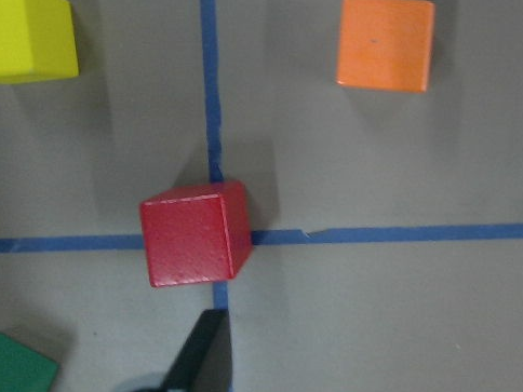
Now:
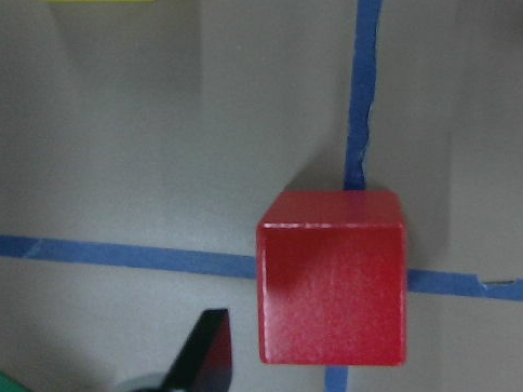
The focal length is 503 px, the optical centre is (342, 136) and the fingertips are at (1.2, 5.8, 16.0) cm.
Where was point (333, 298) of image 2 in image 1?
[186, 241]
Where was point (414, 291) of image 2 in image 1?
[261, 242]
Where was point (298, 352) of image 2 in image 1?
[169, 275]
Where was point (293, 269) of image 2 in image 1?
[161, 227]
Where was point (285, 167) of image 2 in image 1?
[171, 173]
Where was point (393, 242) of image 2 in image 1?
[217, 204]
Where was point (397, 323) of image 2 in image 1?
[225, 250]
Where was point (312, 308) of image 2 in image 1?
[174, 248]
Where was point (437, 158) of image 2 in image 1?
[265, 157]
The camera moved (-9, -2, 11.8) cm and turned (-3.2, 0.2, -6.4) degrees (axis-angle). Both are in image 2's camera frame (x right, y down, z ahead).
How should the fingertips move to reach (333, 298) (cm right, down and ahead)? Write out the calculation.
Match in image 1: (186, 241)
Lens distortion: small
Corrected for the turn = (186, 241) rotated by (3.2, -0.2, 6.4) degrees = (176, 194)
Parallax in x = 176 - 333 = -157 px
Pixels from centre = 176 - 342 = -166 px
Depth = (focal length * move right - pixels from centre * move ahead) / parallax = (503 * (-9) - (-166) * 11.8) / (-157) = (-4527 - (-1958.8)) / (-157) = -2568.2 / (-157) = 16.4 cm
Right of the camera = (x - centre x) * depth / focal length = (333 - 342) * 16.4 / 503 = -0.3 cm
Down from the camera = (y - centre y) * depth / focal length = (298 - 136) * 16.4 / 503 = 5.3 cm
Offset = (right, down, depth) - fingertips = (-0.3, 5.3, 16.4) - (1.2, 5.8, 16.0) = (-1.5, -0.5, 0.4) cm
If I closed now, would that point be between the fingertips? yes
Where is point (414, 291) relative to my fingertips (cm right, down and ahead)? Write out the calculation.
Match in image 1: (261, 242)
Lens distortion: small
Corrected for the turn = (261, 242) rotated by (3.2, -0.2, 6.4) degrees = (250, 203)
Parallax in x = 250 - 414 = -164 px
Pixels from centre = 250 - 342 = -92 px
Depth = (focal length * move right - pixels from centre * move ahead) / parallax = (503 * (-9) - (-92) * 11.8) / (-164) = (-4527 - (-1085.6)) / (-164) = -3441.4 / (-164) = 21.0 cm
Right of the camera = (x - centre x) * depth / focal length = (414 - 342) * 21.0 / 503 = 3.0 cm
Down from the camera = (y - centre y) * depth / focal length = (291 - 136) * 21.0 / 503 = 6.5 cm
Offset = (right, down, depth) - fingertips = (3.0, 6.5, 21.0) - (1.2, 5.8, 16.0) = (1.8, 0.7, 5.0) cm
If I closed now, would that point be between the fingertips? no
